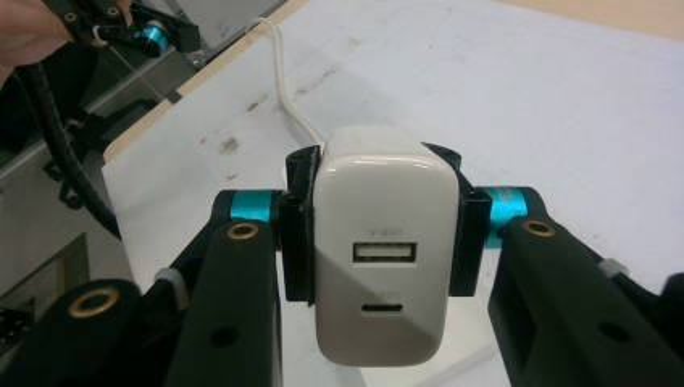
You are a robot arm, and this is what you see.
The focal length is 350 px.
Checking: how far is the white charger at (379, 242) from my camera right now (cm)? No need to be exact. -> 8
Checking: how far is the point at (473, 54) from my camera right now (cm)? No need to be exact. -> 37
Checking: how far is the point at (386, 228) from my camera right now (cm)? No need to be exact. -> 8
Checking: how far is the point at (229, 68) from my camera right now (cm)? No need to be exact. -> 54
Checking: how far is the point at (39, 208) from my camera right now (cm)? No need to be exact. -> 198
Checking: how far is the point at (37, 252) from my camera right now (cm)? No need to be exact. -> 175
